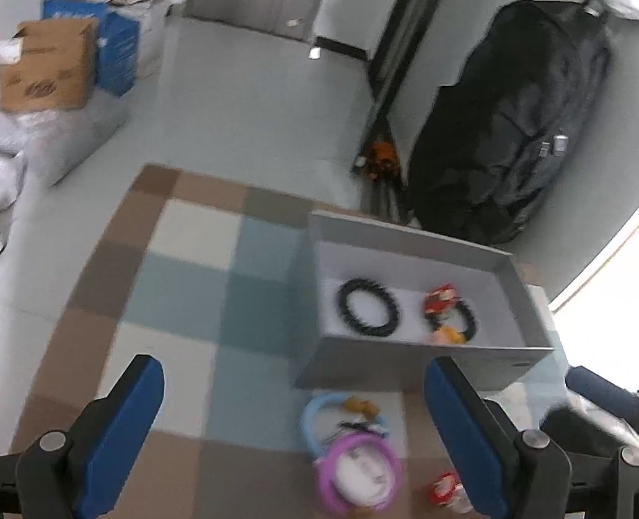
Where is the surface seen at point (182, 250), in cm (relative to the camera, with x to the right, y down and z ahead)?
(-10.0, -0.7, 26.8)

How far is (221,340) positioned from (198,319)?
0.83 inches

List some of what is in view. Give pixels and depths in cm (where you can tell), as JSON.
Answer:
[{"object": "red tag", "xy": [445, 492], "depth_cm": 19.0}, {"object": "grey open box", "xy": [417, 365]}, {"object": "purple bangle", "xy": [359, 477]}, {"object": "black bead bracelet", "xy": [369, 306]}, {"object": "checked tablecloth", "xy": [194, 288], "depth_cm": 25.0}, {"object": "black bag", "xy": [516, 120], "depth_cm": 44.2}]

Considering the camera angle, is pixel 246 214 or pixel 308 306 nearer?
pixel 308 306

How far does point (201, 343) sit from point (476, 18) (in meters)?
1.08

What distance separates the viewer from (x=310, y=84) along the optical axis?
1666 mm

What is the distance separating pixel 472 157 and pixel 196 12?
2.28 m

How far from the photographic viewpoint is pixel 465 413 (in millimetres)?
83

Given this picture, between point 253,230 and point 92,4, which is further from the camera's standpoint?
point 92,4

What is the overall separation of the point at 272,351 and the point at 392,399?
0.286 ft

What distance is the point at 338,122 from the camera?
4.774 ft

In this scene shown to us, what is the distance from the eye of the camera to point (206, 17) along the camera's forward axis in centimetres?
201.6

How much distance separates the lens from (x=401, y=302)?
30.2 cm

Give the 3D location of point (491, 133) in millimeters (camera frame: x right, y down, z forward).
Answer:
(241, -173, 473)

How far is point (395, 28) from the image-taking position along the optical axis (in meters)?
1.86

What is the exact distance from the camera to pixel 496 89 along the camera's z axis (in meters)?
0.46

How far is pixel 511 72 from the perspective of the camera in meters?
0.44

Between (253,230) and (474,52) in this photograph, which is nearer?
(253,230)
